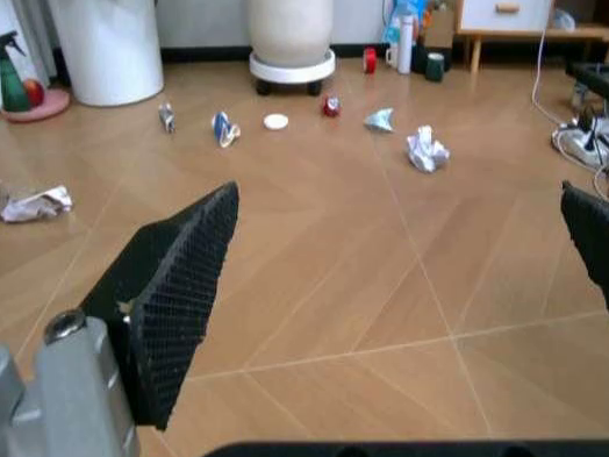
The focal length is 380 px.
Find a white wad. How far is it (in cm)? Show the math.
Position in the image: (428, 150)
Edge pixels: (410, 161), (437, 141)
Apparent size = √((437 - 410)² + (161 - 141)²) = 34 px
Physical size ≈ 10.8 cm
Depth = focal length · physical size / apparent size = 380 · 10.8 / 34 = 120.7 cm
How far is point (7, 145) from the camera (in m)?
1.208
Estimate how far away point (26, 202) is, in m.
0.904
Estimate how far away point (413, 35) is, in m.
1.834
